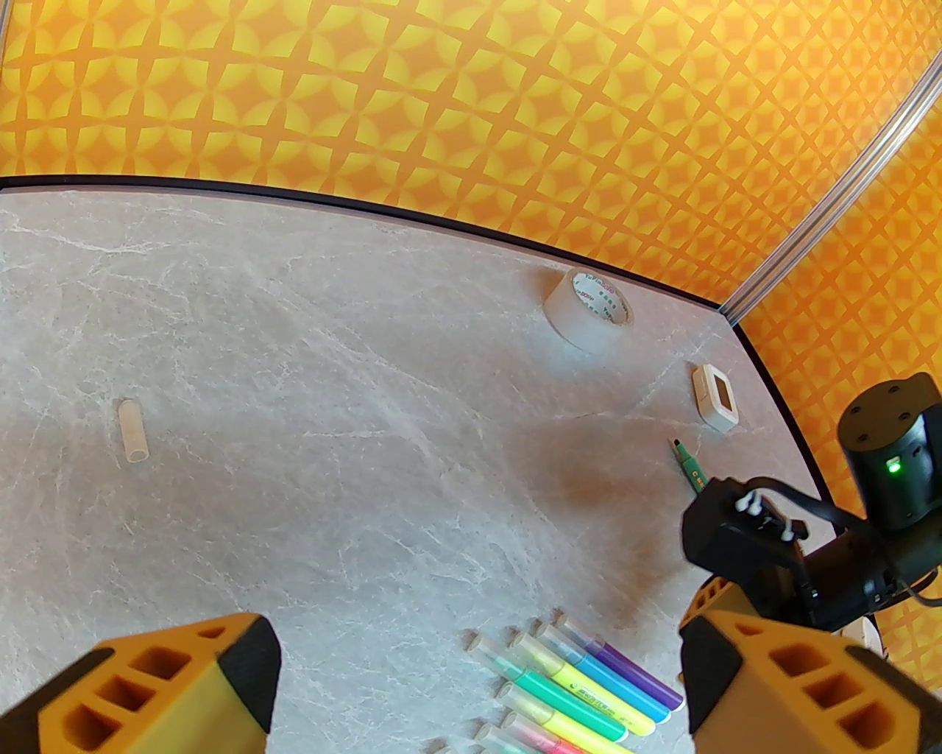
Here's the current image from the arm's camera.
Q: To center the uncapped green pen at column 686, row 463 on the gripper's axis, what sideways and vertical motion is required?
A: Go 24 centimeters right and 19 centimeters down.
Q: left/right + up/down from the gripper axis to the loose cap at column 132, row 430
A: It's 20 centimeters left and 5 centimeters down in the gripper's frame.
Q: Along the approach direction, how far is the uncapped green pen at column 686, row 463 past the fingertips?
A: 32 centimeters ahead.
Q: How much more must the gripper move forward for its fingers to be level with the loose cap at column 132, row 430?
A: Approx. 16 centimeters.
